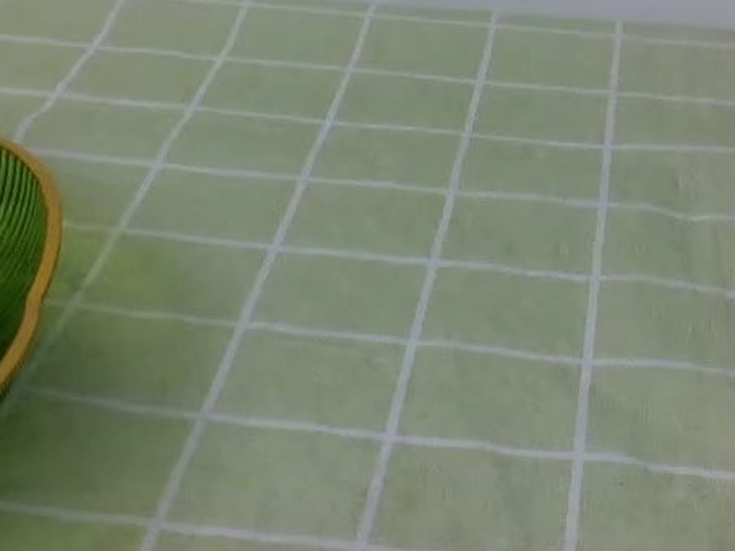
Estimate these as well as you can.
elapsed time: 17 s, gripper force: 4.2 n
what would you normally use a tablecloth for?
covering and protecting a table
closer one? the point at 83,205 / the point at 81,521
The point at 81,521.
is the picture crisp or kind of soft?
kind of soft and blurry
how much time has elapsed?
17 seconds
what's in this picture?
a pale green surface with a white grid pattern, and part of a ribbed green object with a yellowish-brown rim at the left edge.
